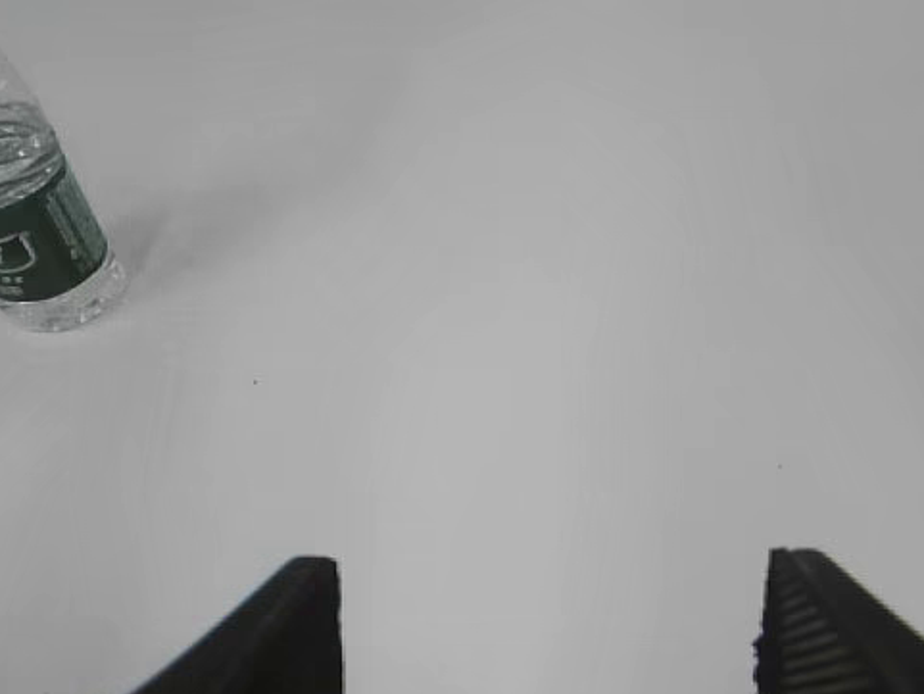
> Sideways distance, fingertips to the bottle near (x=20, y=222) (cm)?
21.3 cm to the left
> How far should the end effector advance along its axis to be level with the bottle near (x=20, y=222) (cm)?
29.3 cm
